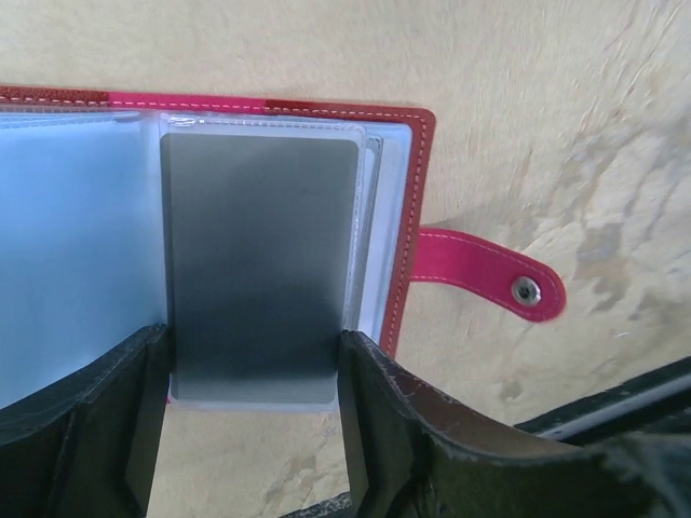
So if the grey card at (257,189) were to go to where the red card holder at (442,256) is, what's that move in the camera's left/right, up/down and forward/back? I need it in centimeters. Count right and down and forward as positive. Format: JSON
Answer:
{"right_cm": 6.6, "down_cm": 1.8, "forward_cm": 4.0}
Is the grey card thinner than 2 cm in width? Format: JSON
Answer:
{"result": false}
